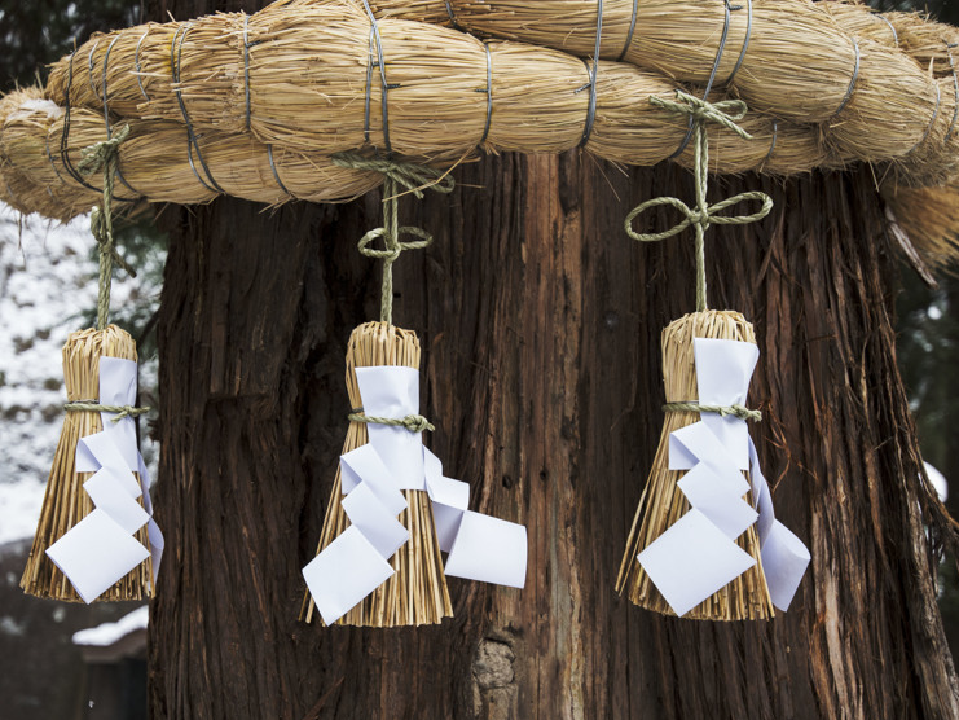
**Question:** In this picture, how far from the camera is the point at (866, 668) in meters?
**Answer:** 1.8 metres

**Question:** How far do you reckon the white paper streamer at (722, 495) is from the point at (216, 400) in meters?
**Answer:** 0.9 metres

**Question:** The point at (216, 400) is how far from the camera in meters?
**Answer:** 1.9 metres

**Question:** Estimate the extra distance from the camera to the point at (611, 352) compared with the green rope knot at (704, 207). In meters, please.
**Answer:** 0.3 metres

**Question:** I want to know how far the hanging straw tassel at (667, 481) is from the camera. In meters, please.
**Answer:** 1.6 metres

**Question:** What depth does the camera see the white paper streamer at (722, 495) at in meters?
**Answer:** 1.5 metres

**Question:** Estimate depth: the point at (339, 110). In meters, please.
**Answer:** 1.5 metres

